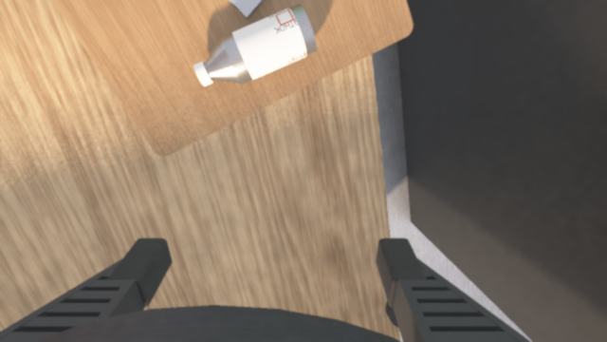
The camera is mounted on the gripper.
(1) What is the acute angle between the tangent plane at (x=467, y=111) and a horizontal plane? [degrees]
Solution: ~90 degrees
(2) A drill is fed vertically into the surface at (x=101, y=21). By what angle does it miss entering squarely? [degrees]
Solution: ~0 degrees
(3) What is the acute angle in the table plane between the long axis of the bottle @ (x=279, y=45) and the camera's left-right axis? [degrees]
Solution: ~22 degrees
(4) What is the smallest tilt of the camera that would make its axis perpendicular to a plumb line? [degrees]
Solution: ~71 degrees
